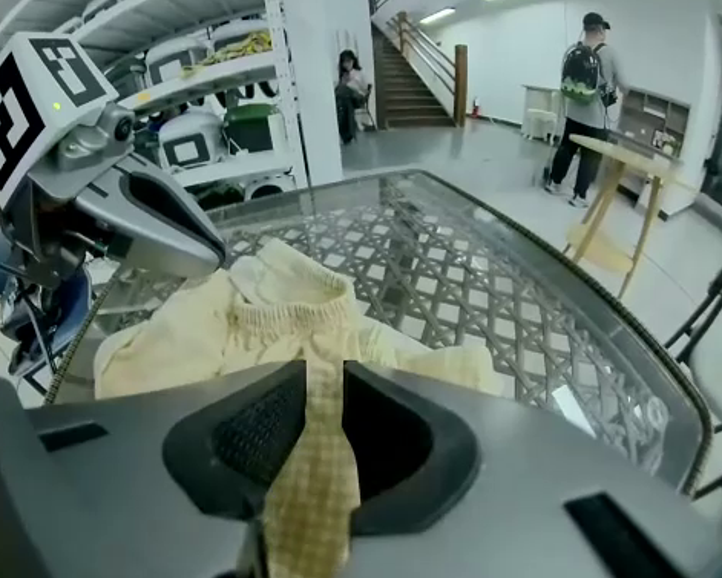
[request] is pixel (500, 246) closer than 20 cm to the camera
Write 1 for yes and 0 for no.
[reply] 0
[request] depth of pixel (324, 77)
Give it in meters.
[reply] Approximately 0.912 m.
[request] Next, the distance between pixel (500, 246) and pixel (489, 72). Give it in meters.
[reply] 4.934 m or so.
